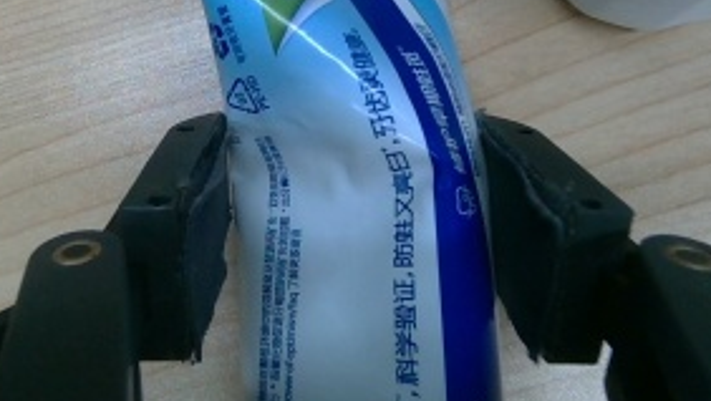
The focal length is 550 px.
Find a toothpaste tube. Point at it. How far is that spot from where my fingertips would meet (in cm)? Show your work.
Where the fingertips would meet: pixel (342, 163), depth ~ 11.4 cm
Toothpaste tube: pixel (366, 303), depth ~ 8.3 cm
Forward = object depth - fingertip depth = 8.3 - 11.4 = -3.1 cm
Right of the fingertips ~ 0.1 cm
Down from the fingertips ~ 2.0 cm
Straight-line distance = sqrt(forward**2 + right**2 + down**2) = sqrt((-3.1)**2 + 0.1**2 + 2.0**2) = 3.7 cm
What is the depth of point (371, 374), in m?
0.08
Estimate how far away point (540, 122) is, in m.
0.11
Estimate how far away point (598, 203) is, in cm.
7.0
